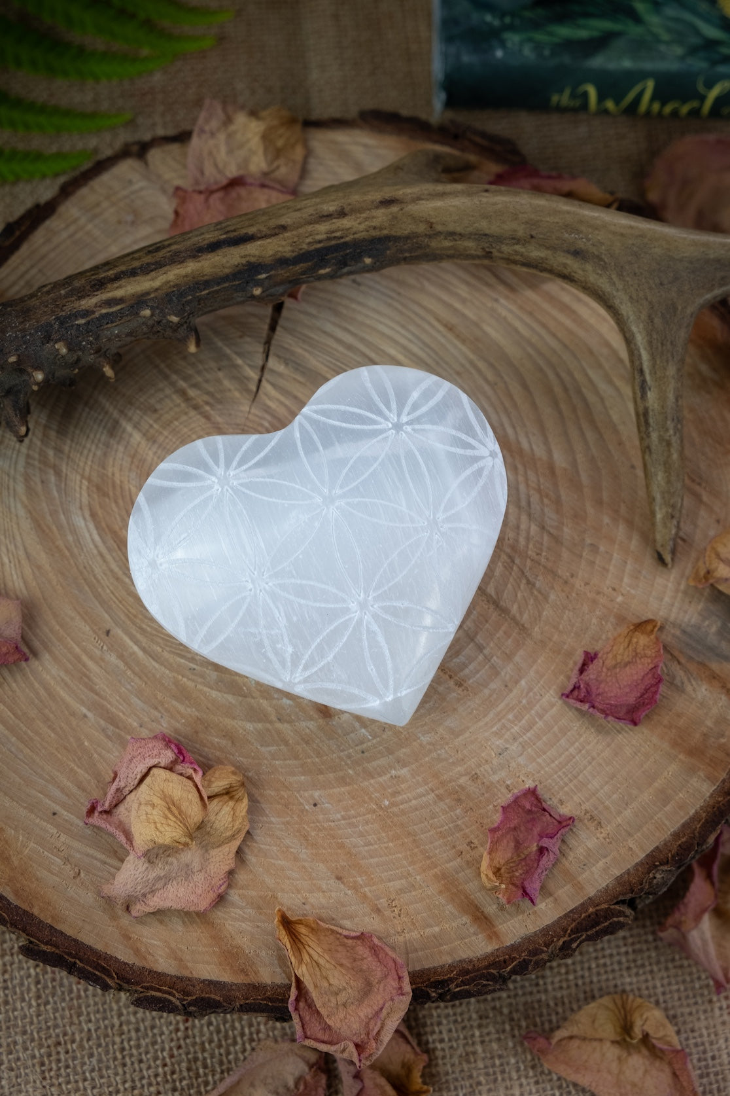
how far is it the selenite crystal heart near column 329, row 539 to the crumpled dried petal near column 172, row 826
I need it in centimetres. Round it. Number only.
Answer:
7
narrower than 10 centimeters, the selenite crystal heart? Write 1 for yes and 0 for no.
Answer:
1
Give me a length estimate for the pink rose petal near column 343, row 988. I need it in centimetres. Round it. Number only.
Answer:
3
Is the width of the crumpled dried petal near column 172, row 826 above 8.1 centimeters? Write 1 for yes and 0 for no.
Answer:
0
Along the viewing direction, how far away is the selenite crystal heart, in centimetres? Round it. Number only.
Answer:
26
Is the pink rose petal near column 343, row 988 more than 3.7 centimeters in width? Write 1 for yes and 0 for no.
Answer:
0
